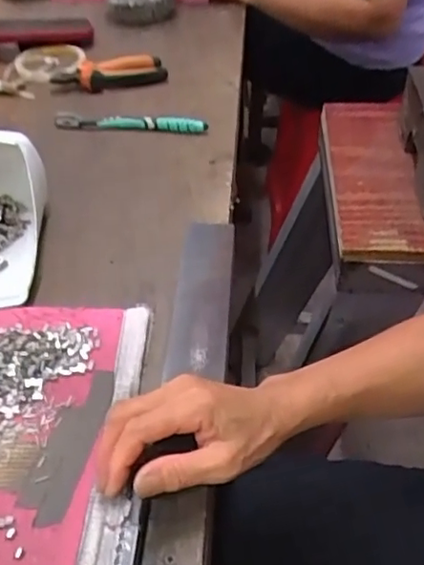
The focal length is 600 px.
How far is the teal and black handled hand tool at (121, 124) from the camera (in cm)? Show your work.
Opposite edges: (54, 119), (208, 126)
Actual size across the view ≈ 19.2 cm
Size in the image = √((208 − 54)² + (126 − 119)²) = 154 px
Distance = focal length × actual size / size in the image = 600 × 19.2 / 154 = 74.8 cm
